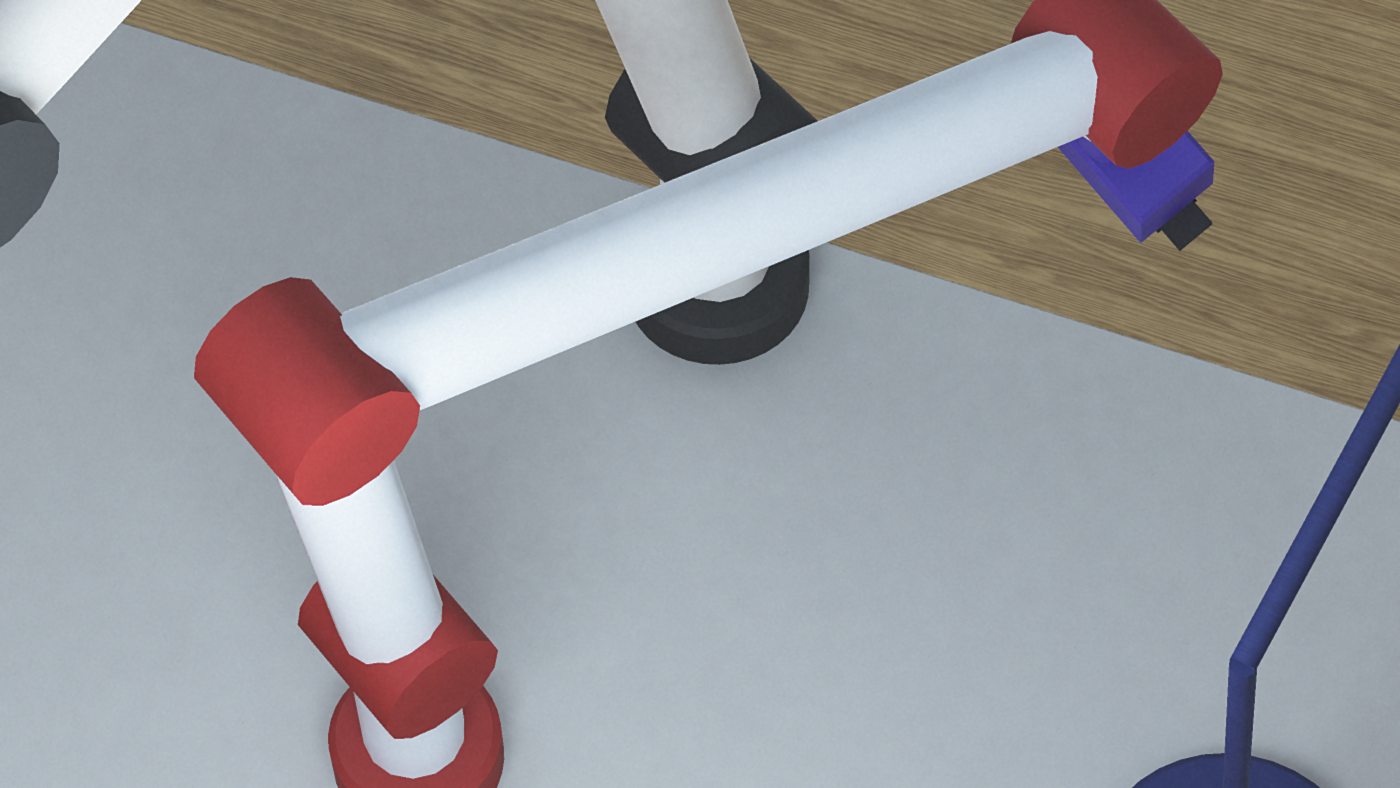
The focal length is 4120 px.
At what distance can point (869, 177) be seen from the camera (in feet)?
5.948

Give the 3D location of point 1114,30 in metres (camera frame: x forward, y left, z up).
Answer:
(1.852, -0.186, 0.164)

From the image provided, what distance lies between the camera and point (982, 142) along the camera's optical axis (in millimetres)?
1833

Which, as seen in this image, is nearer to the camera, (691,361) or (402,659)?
(402,659)

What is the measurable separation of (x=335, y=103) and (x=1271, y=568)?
1.917ft

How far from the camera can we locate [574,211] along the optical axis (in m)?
2.267

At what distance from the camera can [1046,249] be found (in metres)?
3.097

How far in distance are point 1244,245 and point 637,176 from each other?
46.2 cm

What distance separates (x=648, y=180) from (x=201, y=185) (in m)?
0.888

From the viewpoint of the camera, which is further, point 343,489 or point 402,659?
point 402,659

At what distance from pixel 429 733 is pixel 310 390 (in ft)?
1.157

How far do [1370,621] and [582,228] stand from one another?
566 mm

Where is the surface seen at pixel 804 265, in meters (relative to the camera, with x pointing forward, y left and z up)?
(2.208, -0.056, 0.069)

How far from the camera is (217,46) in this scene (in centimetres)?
320.2

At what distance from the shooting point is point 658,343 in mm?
2215

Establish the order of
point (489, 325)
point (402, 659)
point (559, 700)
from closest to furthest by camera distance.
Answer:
point (489, 325)
point (402, 659)
point (559, 700)

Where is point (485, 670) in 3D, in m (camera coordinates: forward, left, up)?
(1.982, 0.103, -0.133)

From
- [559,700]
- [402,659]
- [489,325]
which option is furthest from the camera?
[559,700]

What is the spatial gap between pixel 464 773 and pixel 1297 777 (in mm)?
418

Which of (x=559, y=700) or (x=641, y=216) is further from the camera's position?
(x=559, y=700)

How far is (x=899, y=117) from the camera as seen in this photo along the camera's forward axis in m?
1.823

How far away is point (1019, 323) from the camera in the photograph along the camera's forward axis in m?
2.227

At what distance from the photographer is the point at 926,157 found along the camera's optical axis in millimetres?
1823
